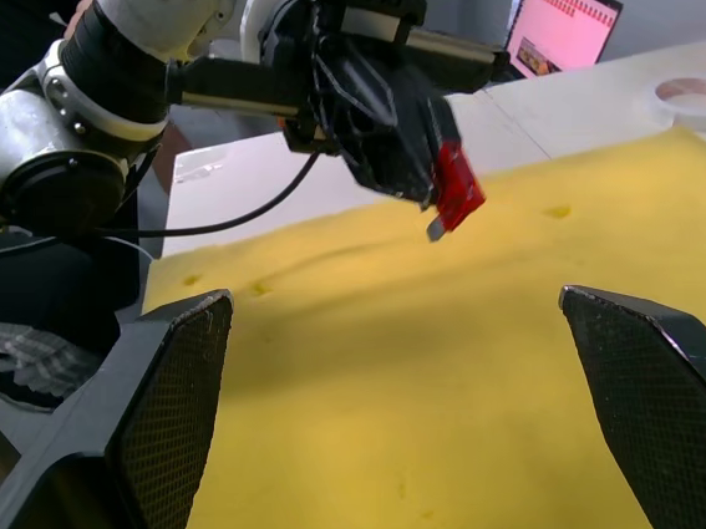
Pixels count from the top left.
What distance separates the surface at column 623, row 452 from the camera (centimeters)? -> 8.2 centimeters
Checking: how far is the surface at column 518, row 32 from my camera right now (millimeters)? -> 1124 millimeters
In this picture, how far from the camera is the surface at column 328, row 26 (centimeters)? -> 15.8 centimeters
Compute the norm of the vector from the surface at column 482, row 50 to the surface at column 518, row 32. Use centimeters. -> 110.0 centimeters
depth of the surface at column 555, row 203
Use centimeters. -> 41.9 centimeters
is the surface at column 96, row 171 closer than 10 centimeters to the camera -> no
